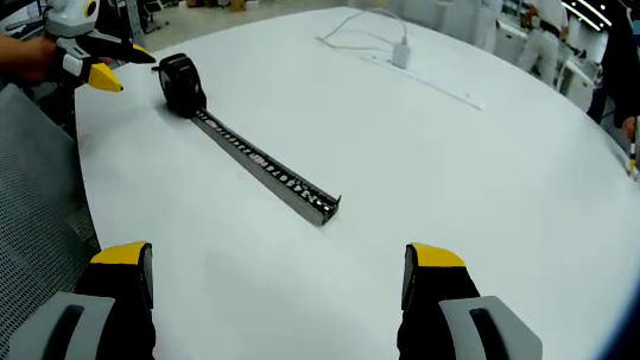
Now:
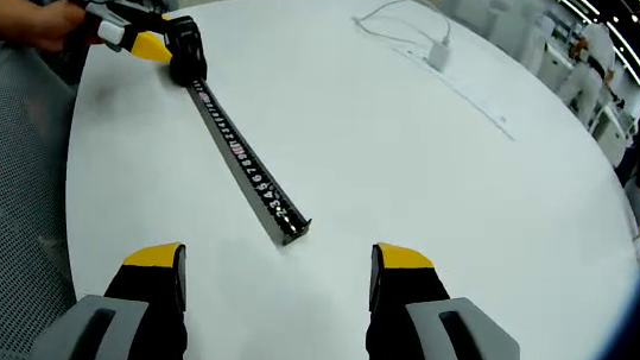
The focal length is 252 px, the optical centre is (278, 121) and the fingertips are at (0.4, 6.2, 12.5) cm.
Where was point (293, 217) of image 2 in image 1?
[324, 199]
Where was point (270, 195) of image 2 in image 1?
[299, 188]
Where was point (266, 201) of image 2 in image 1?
[298, 193]
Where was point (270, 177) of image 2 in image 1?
[294, 175]
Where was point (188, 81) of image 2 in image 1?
[191, 112]
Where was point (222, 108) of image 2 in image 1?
[231, 129]
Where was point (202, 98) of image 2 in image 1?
[209, 125]
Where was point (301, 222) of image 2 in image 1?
[331, 201]
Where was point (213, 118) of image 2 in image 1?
[227, 140]
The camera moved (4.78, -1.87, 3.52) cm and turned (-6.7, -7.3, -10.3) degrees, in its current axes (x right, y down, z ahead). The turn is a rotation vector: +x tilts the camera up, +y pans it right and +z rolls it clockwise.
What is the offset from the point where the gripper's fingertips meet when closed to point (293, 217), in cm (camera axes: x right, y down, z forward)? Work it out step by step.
In image 1: (324, 199)
Lens distortion: small
With the camera's turn undone = (324, 199) rotated by (6.7, 7.3, 10.3) degrees = (344, 179)
Shift in x = 344 − 293 = 51 px
Pixels from centre = 344 − 278 = 66 px
Depth = (focal length × move right − pixels from centre × move ahead) ÷ shift = (252 × 4.78 − 66 × 3.52) ÷ 51 = (1204.56 − 232.32) ÷ 51 = 972.24 ÷ 51 = 19.1 cm
Right of the camera ≈ 1.2 cm
Down from the camera ≈ 7.6 cm
Offset = (right, down, depth) − fingertips = (1.2, 7.6, 19.1) − (0.4, 6.2, 12.5) = (0.8, 1.4, 6.6) cm
Would the fingertips close on that exact spot? no
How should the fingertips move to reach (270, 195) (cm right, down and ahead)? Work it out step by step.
In image 1: (299, 188)
Lens distortion: small
With the camera's turn undone = (299, 188) rotated by (6.7, 7.3, 10.3) degrees = (321, 164)
Shift in x = 321 − 270 = 51 px
Pixels from centre = 321 − 278 = 43 px
Depth = (focal length × move right − pixels from centre × move ahead) ÷ shift = (252 × 4.78 − 43 × 3.52) ÷ 51 = (1204.56 − 151.36) ÷ 51 = 1053.2 ÷ 51 = 20.7 cm
Right of the camera ≈ -0.7 cm
Down from the camera ≈ 6.2 cm
Offset = (right, down, depth) − fingertips = (-0.7, 6.2, 20.7) − (0.4, 6.2, 12.5) = (-1.1, 0.0, 8.2) cm
Would the fingertips close on that exact spot? no
